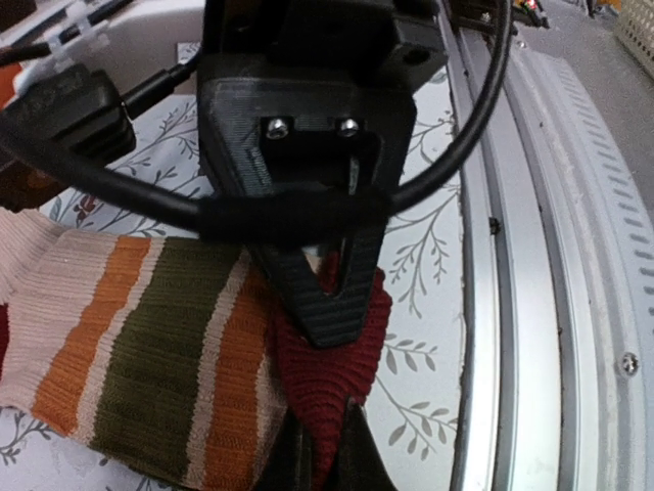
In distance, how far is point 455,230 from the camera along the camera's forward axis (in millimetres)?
143

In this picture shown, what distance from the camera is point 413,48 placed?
0.080 m

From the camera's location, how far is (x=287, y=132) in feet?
0.293

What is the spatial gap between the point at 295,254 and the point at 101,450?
0.091 meters

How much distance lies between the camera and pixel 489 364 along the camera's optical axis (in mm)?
111

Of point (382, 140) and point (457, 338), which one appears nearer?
point (382, 140)

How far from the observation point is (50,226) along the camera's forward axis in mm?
139

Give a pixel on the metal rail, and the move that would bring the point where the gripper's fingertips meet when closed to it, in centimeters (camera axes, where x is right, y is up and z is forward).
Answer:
[531, 308], offset (8.4, 2.5, 2.8)

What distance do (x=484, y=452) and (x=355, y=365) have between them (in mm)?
57

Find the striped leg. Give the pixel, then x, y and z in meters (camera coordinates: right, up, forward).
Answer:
(154, 339), at (-0.056, -0.033, 0.103)

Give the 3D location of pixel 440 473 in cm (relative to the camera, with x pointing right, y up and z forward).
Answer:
(3.8, -7.5, 9.1)

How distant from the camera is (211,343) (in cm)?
10.4

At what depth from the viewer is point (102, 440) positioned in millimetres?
83

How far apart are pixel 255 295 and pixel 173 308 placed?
3.0 centimetres

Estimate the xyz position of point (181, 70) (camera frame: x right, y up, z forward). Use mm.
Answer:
(-47, 56, 99)

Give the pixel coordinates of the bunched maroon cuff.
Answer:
(332, 358)

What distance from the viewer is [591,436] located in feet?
0.299

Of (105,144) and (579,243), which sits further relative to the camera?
(579,243)

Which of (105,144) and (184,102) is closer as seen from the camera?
(105,144)

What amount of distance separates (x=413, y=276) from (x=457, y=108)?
4.78 inches
